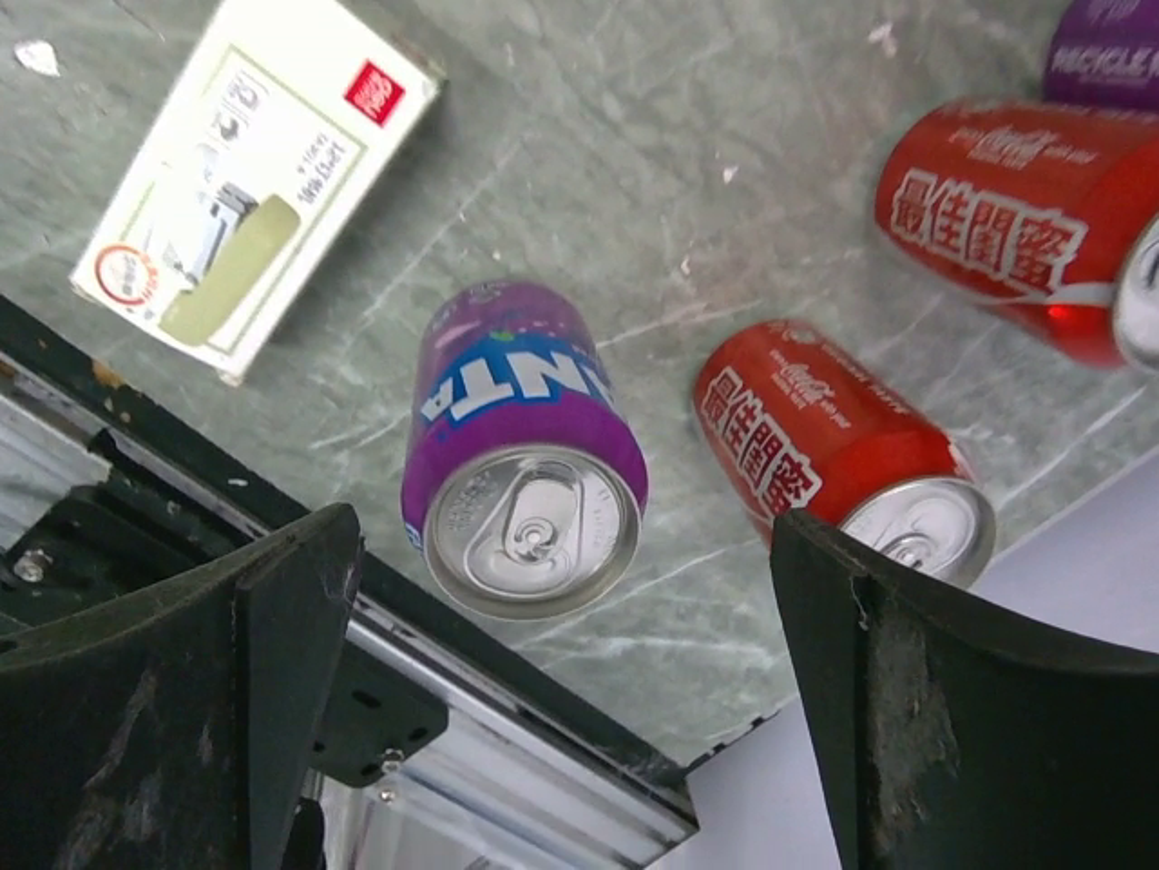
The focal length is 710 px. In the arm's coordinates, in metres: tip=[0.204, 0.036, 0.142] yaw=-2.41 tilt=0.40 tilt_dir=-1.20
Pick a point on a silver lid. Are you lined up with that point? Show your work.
Silver lid: pixel (533, 530)
Where the gripper would land: (566, 455)
Offset right in the picture ≈ -0.009 m
Offset up in the picture ≈ -0.020 m
Picture right, in the arm's axes = (cos(yaw), sin(yaw)) = (cos(-2.41), sin(-2.41)) = (-0.744, -0.668)
Picture up, in the arm's axes = (-sin(yaw), cos(yaw)) = (0.668, -0.744)
Move = offset right × picture right + offset up × picture up = -0.009 × (-0.744, -0.668) + (-0.020) × (0.668, -0.744) = (-0.007, 0.021) m
Target = tip + move = (0.204, 0.036) + (-0.007, 0.021) = (0.197, 0.057) m
Distance to move = √((-0.007)² + 0.021²) = 0.022 m
Lined up (within 0.02 m)? 0.022 ≥ 0.02, so no
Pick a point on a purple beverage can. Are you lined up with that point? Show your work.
Purple beverage can: pixel (526, 479)
Where the gripper would land: (566, 455)
Offset right in the picture ≈ -0.010 m
Offset up in the picture ≈ -0.006 m
Picture right, in the arm's axes = (cos(yaw), sin(yaw)) = (cos(-2.41), sin(-2.41)) = (-0.744, -0.668)
Picture up, in the arm's axes = (-sin(yaw), cos(yaw)) = (0.668, -0.744)
Move = offset right × picture right + offset up × picture up = -0.010 × (-0.744, -0.668) + (-0.006) × (0.668, -0.744) = (0.003, 0.011) m
Target = tip + move = (0.204, 0.036) + (0.003, 0.011) = (0.207, 0.047) m
Distance to move = √(0.003² + 0.011²) = 0.011 m
Lined up (within 0.02 m)? 0.011 < 0.02, so yes
